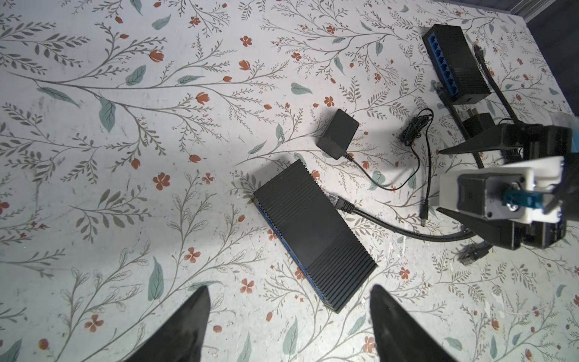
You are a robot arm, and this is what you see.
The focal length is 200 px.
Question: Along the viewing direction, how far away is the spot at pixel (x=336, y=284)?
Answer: The spot at pixel (x=336, y=284) sits about 8.1 inches away.

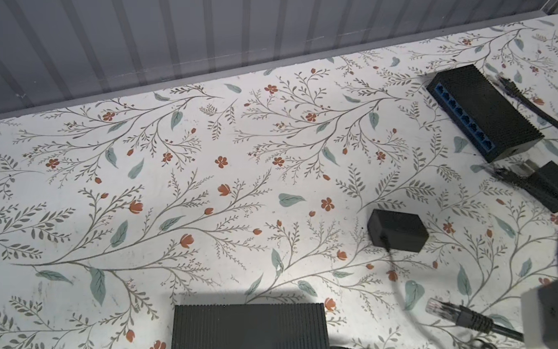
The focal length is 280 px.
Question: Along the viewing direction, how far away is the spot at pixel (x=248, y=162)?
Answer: The spot at pixel (x=248, y=162) sits about 14.5 inches away.

